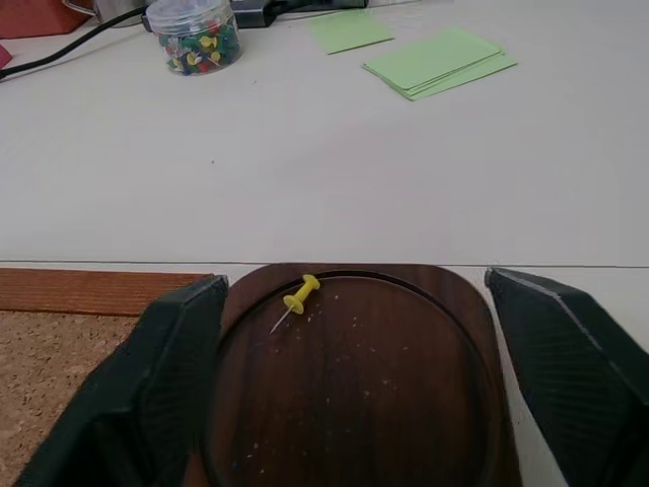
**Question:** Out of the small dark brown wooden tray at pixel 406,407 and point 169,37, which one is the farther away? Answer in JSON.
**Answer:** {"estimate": "point 169,37"}

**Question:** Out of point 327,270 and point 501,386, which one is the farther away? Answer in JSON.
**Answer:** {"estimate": "point 327,270"}

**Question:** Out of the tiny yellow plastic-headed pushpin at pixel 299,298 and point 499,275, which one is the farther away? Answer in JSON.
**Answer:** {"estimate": "tiny yellow plastic-headed pushpin at pixel 299,298"}

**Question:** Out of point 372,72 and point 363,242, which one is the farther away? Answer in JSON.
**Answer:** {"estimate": "point 372,72"}

